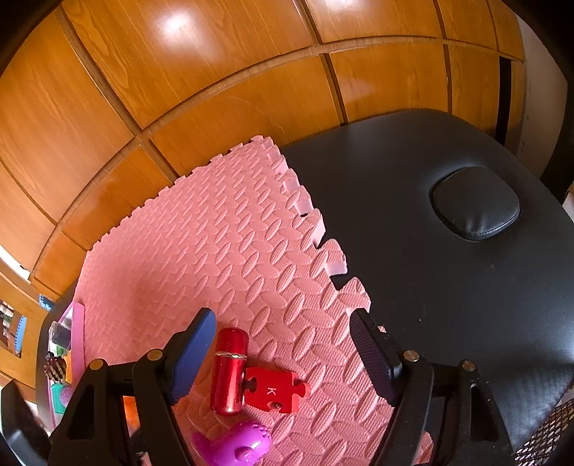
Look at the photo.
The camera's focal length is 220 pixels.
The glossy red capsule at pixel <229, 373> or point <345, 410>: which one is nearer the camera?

point <345, 410>

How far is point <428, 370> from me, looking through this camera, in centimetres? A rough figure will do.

6 cm

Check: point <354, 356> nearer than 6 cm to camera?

no

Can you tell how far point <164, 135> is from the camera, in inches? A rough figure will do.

13 in

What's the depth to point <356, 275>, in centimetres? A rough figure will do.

20 cm

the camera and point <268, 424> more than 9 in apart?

no

